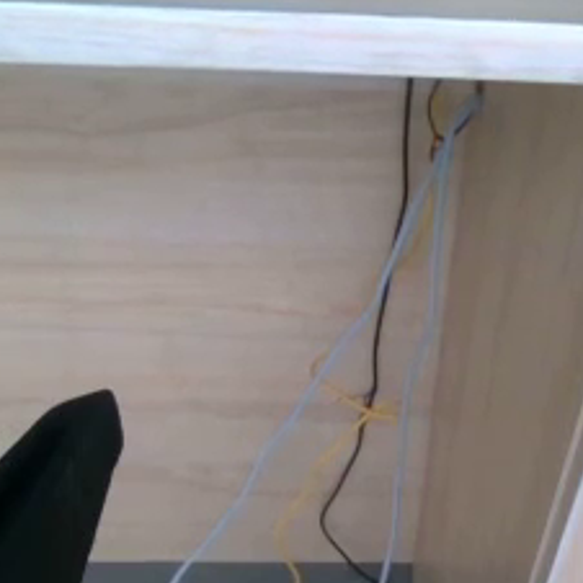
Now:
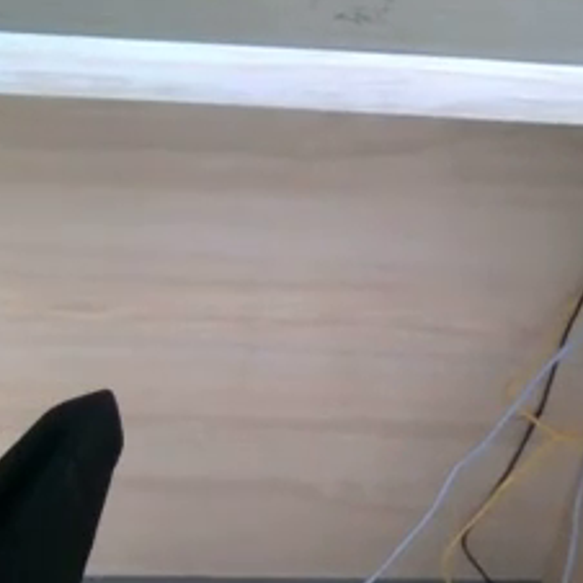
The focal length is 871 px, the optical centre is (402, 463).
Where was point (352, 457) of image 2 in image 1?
[196, 438]
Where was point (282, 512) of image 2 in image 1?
[137, 494]
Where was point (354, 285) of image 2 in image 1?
[160, 262]
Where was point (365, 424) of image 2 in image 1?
[201, 404]
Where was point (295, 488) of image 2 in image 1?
[146, 470]
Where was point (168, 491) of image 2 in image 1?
hidden
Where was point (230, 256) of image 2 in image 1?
[31, 235]
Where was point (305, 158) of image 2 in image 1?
[84, 134]
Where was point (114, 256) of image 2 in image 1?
out of view
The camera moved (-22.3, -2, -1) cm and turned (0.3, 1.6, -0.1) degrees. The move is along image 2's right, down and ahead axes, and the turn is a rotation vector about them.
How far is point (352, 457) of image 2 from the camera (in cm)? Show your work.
Match in image 1: (196, 438)
Lens distortion: small
Without the rotation = (196, 438) rotated by (-0.3, -1.6, 0.1) degrees = (170, 442)
Parallax in x = 170 − 352 = -182 px
Pixels from centre = 170 − 402 = -232 px
Depth = (focal length × move right − pixels from centre × move ahead) ÷ parallax = (871 × (-22.3) − (-232) × (-1)) ÷ (-182) = (-19423.3 − 232) ÷ (-182) = -19655.3 ÷ (-182) = 108.0 cm
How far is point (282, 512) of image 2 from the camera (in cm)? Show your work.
Match in image 1: (137, 494)
Lens distortion: small
Without the rotation = (137, 494) rotated by (-0.3, -1.6, 0.1) degrees = (110, 498)
Parallax in x = 110 − 282 = -172 px
Pixels from centre = 110 − 402 = -292 px
Depth = (focal length × move right − pixels from centre × move ahead) ÷ parallax = (871 × (-22.3) − (-292) × (-1)) ÷ (-172) = (-19423.3 − 292) ÷ (-172) = -19715.3 ÷ (-172) = 114.6 cm
